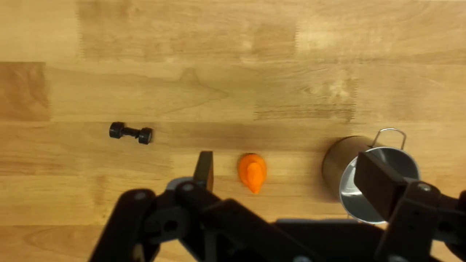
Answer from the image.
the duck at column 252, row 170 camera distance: 14 in
